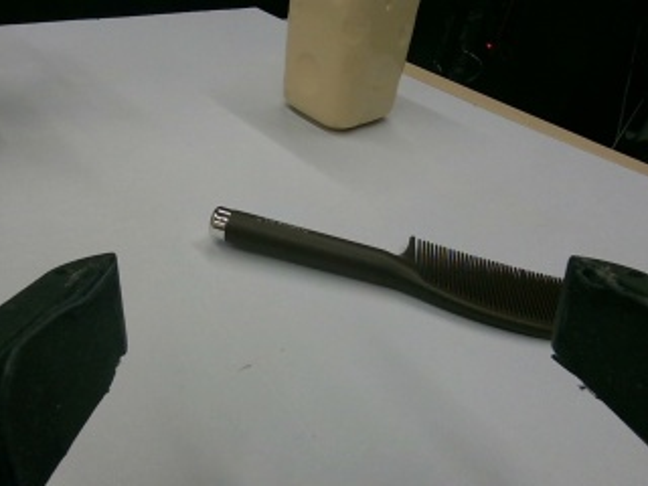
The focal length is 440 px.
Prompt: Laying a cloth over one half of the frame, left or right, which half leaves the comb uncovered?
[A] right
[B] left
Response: [B]

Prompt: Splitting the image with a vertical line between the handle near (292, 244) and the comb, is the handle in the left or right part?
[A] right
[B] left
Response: [B]

